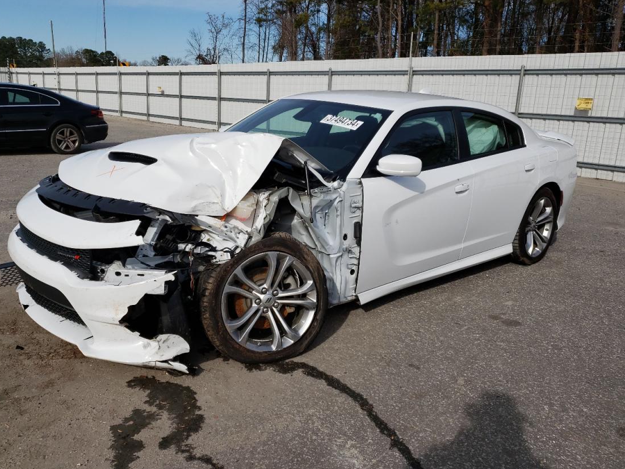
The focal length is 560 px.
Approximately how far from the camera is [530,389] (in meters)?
3.24

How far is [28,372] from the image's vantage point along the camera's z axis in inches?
125

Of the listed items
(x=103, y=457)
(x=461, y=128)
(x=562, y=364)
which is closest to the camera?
(x=103, y=457)

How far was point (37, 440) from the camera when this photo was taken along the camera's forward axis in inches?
102

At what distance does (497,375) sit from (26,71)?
126 feet

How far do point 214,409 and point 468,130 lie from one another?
3093 millimetres

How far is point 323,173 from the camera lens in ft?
11.9

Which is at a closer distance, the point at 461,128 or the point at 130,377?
the point at 130,377

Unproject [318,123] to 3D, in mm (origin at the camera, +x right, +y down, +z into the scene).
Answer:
(48, -850, 4308)

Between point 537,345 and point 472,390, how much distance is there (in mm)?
907

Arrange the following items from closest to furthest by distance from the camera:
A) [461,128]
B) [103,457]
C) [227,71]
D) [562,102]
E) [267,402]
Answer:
[103,457] → [267,402] → [461,128] → [562,102] → [227,71]

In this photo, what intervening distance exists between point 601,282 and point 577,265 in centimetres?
52

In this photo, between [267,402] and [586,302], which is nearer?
[267,402]

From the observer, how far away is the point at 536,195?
5.35 metres

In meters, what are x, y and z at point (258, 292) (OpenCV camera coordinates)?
(-0.32, 0.34, 3.25)

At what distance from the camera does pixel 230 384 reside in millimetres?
3126

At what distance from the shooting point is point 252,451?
101 inches

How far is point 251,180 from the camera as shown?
3.23 metres

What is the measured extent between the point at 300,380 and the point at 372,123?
192 centimetres

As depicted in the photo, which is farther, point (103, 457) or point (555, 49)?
point (555, 49)

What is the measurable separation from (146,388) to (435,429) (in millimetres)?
1561

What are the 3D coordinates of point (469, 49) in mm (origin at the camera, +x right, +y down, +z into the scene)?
(7984, -9414, 28725)

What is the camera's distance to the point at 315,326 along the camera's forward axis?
3495 millimetres
